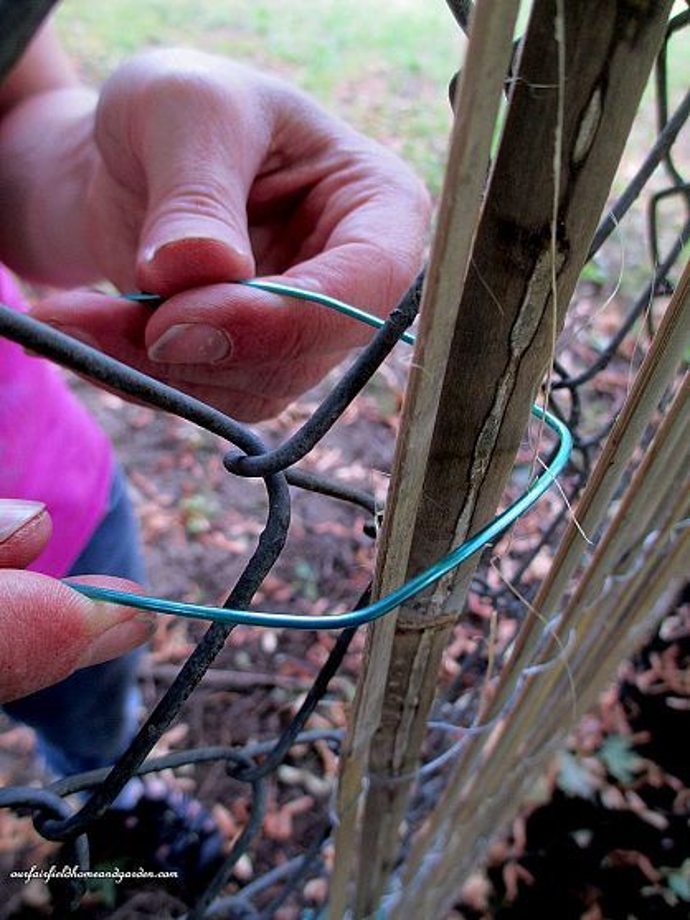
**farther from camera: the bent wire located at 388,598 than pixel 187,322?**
no

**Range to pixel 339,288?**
22.9cm

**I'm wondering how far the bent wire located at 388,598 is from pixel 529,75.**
8.4cm

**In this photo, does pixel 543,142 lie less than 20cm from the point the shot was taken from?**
yes

